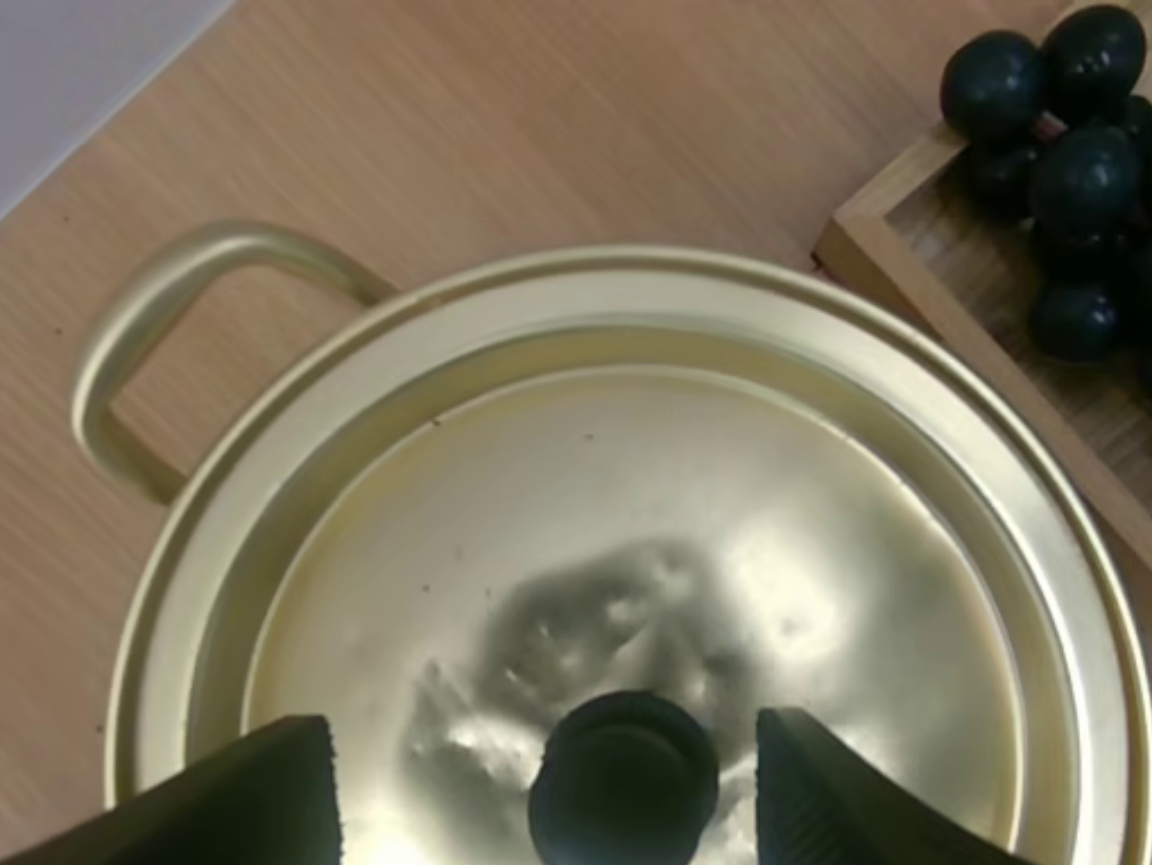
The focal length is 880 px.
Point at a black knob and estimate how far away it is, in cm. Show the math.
Position in the image: (625, 800)
Endpoints: (541, 757), (701, 837)
Size in the image = √((701 − 541)² + (837 − 757)²) = 179 px
Physical size ≈ 2.4 cm
Distance = focal length × physical size / size in the image = 880 × 2.4 / 179 = 11.8 cm
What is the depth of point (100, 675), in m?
0.222
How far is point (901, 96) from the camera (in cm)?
21.7
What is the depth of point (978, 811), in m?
0.144
